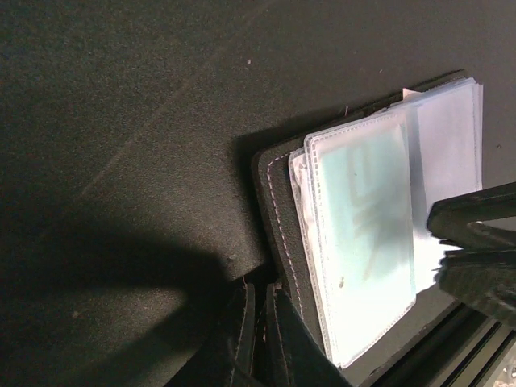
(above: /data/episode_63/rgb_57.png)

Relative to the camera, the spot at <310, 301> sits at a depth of 0.113 metres.
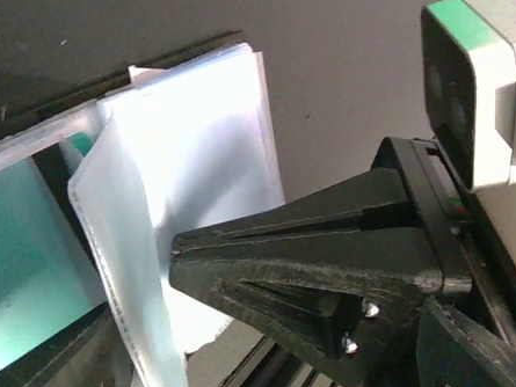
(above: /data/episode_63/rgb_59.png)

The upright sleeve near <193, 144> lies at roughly 0.155 metres from the camera.
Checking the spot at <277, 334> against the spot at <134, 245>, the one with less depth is the spot at <134, 245>.
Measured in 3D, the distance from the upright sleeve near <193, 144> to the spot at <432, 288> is 0.087 metres.
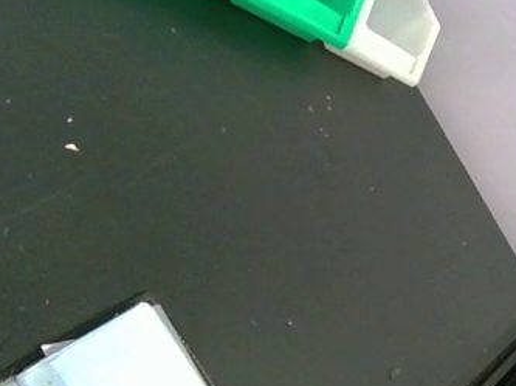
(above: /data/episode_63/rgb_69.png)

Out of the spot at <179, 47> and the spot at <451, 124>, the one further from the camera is the spot at <451, 124>.
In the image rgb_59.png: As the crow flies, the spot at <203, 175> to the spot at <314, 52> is 0.122 metres.
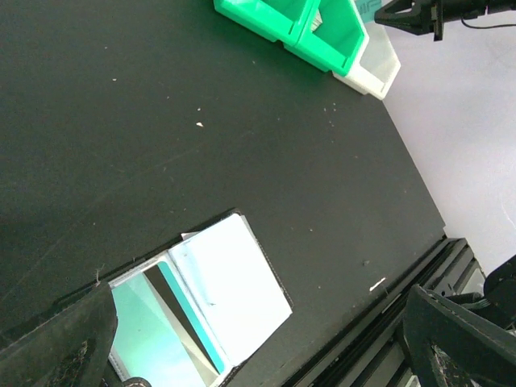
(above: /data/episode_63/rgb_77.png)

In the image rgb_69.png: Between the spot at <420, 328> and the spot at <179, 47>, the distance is 0.273 metres.
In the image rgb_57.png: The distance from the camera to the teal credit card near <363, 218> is 0.122 metres.
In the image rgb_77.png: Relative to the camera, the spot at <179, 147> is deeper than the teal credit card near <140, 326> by 0.082 metres.
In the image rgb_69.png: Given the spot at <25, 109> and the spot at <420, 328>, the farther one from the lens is the spot at <420, 328>.
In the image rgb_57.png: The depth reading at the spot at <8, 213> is 0.066 metres.
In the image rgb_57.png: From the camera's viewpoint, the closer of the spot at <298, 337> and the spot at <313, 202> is the spot at <298, 337>.
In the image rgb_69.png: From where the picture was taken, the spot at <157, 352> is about 0.280 metres away.
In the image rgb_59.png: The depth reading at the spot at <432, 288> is 0.122 metres.
